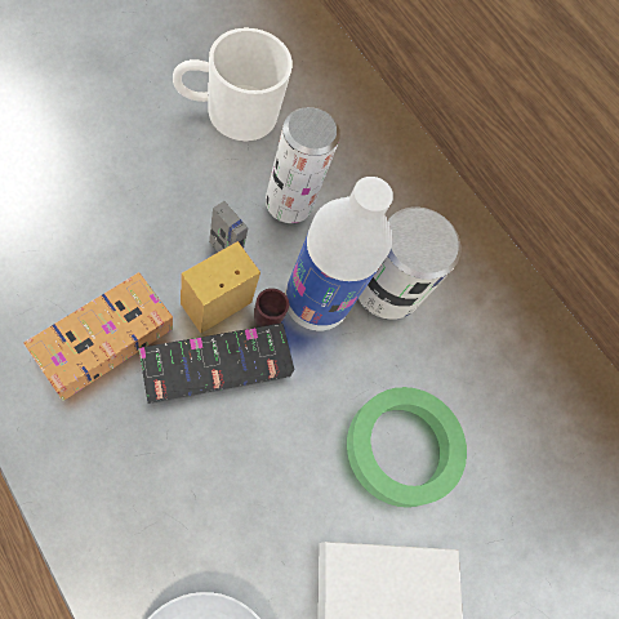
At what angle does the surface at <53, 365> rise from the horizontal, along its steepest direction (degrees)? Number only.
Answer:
0
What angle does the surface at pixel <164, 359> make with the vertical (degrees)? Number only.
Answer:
90
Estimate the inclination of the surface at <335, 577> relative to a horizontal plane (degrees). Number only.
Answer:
0
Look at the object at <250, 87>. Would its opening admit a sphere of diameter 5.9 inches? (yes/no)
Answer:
No
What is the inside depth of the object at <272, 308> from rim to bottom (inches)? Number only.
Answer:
1.3
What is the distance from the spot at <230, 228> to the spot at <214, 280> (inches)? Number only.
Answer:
2.3
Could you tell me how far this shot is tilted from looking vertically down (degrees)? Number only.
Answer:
25
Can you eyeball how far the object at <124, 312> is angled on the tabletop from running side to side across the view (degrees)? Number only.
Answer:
39
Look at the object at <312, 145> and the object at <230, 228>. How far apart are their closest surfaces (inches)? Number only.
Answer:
2.3
